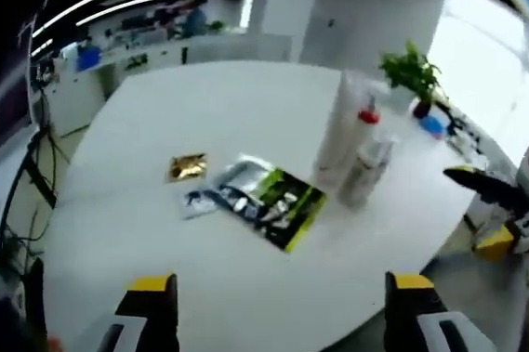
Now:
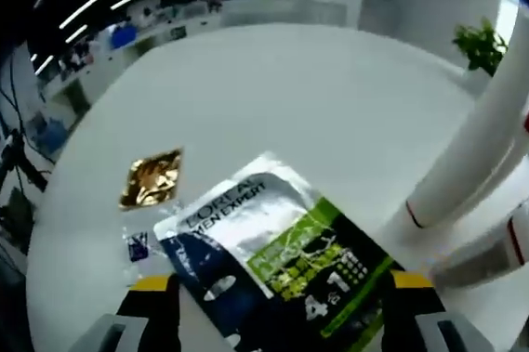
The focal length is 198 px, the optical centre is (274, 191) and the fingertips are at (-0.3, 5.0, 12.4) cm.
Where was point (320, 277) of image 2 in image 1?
[281, 195]
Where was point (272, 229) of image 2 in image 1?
[256, 180]
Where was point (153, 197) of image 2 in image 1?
[191, 175]
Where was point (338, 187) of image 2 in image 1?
[291, 165]
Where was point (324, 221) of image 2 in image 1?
[278, 176]
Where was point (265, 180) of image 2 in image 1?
[249, 163]
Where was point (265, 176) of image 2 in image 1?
[248, 162]
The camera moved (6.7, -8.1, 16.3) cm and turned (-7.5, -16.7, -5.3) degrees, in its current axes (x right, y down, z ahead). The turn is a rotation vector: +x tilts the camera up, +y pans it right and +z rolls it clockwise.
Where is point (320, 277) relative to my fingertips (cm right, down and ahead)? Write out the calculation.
Same point in image 1: (281, 195)
Lens distortion: small
With the camera's turn undone = (281, 195) rotated by (7.5, 16.7, 5.3) degrees = (342, 172)
Shift in y = 172 - 277 = -105 px
Pixels from centre = 172 - 191 = -19 px
Depth = (focal length × move down - pixels from centre × move ahead) / shift = (198 × (-8.1) - (-19) × 16.3) / (-105) = (-1603.8 - (-309.7)) / (-105) = -1294.1 / (-105) = 12.3 cm
Right of the camera ≈ 3.1 cm
Down from the camera ≈ 5.8 cm
Offset = (right, down, depth) - fingertips = (3.1, 5.8, 12.3) - (-0.3, 5.0, 12.4) = (3.4, 0.8, -0.1) cm
Would the fingertips close on that exact spot? maybe
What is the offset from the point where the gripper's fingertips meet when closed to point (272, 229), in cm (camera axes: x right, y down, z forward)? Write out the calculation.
Same point in image 1: (256, 180)
Lens distortion: small
With the camera's turn undone = (256, 180) rotated by (7.5, 16.7, 5.3) degrees = (317, 154)
Shift in y = 154 - 229 = -75 px
Pixels from centre = 154 - 191 = -37 px
Depth = (focal length × move down - pixels from centre × move ahead) / shift = (198 × (-8.1) - (-37) × 16.3) / (-75) = (-1603.8 - (-603.1)) / (-75) = -1000.7 / (-75) = 13.3 cm
Right of the camera = (x - centre x) × depth / focal length = (272 - 274) × 13.3 / 198 = -0.1 cm
Down from the camera = (y - centre y) × depth / focal length = (229 - 191) × 13.3 / 198 = 2.6 cm
Offset = (right, down, depth) - fingertips = (-0.1, 2.6, 13.3) - (-0.3, 5.0, 12.4) = (0.2, -2.4, 0.9) cm
Would the fingertips close on that exact spot? no
